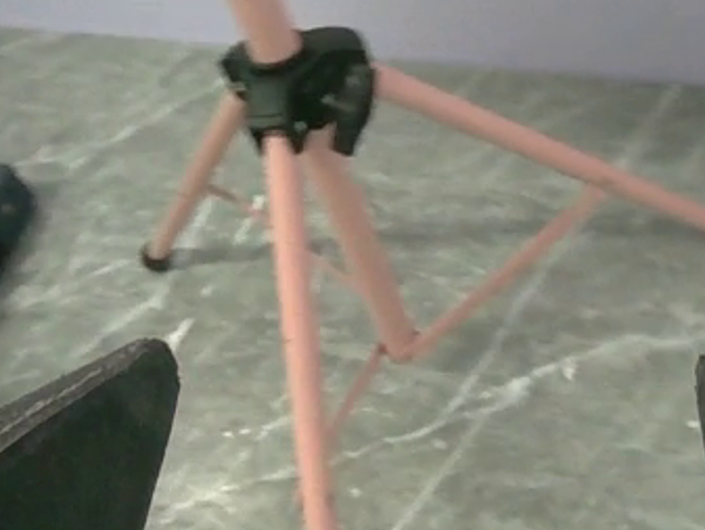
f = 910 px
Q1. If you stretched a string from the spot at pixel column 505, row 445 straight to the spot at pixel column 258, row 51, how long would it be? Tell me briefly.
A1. Approximately 270 millimeters.

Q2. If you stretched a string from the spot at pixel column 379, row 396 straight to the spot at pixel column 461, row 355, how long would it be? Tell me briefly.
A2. Approximately 55 millimeters.

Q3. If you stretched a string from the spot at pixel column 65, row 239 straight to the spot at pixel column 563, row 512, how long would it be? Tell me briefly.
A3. Approximately 432 millimeters.

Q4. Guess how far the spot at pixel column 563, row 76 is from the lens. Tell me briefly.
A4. It's about 682 millimeters away.

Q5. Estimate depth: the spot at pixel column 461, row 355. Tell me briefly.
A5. 553 millimeters.

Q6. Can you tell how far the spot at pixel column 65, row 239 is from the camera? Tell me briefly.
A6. 715 millimeters from the camera.

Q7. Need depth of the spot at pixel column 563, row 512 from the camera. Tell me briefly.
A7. Somewhere near 473 millimeters.

